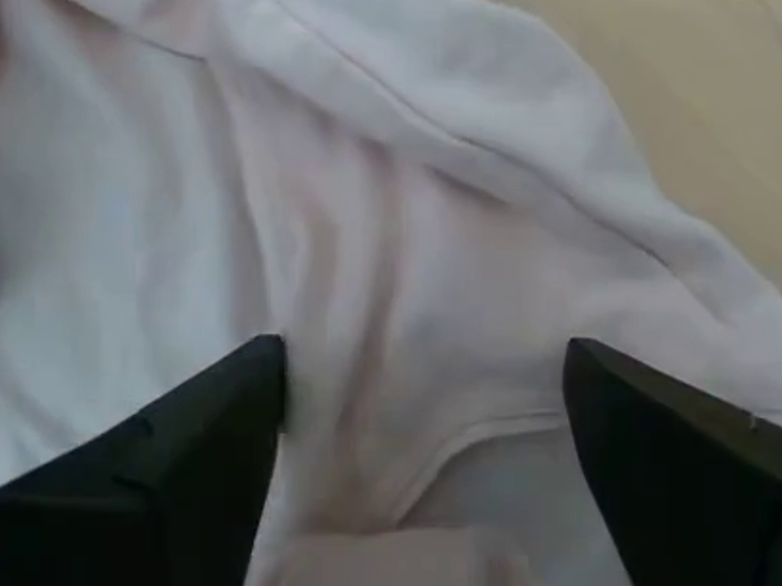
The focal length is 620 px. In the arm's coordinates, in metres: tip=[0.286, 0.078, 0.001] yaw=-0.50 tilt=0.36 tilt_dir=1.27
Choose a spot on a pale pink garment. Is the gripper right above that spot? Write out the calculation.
Pale pink garment: pixel (395, 201)
Spot straight below the gripper: (432, 359)
Error right in the image ≈ -0.006 m
Error up in the image ≈ 0.028 m
Image right, in the arm's axes = (cos(yaw), sin(yaw)) = (cos(-0.50), sin(-0.50)) = (0.878, -0.479)
Image up, in the arm's axes = (-sin(yaw), cos(yaw)) = (0.479, 0.878)
Move = error right × image right + error up × image up = -0.006 × (0.878, -0.479) + 0.028 × (0.479, 0.878) = (0.008, 0.027) m
Target = tip + move = (0.286, 0.078) + (0.008, 0.027) = (0.294, 0.105) m
Distance to move = √(0.008² + 0.027²) = 0.028 m
Lined up (within 0.02 m)? 0.028 ≥ 0.02, so no
